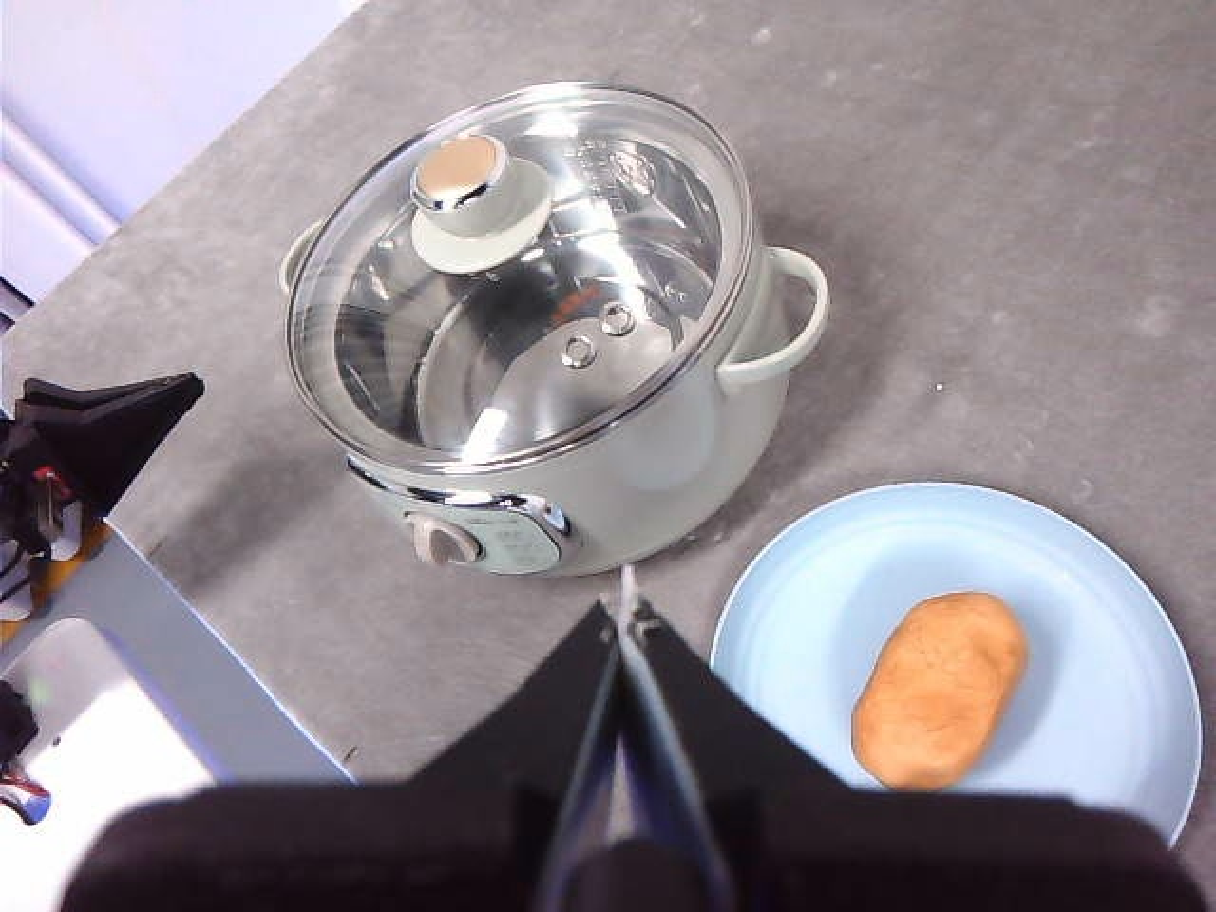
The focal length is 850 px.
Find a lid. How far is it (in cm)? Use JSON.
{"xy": [445, 303], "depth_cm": 50.0}
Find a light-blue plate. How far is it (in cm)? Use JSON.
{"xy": [1099, 726], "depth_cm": 36.6}
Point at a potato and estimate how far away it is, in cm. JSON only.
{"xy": [952, 664], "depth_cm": 34.4}
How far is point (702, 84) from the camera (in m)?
0.655
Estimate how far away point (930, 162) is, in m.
0.553
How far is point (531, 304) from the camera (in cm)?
52.4
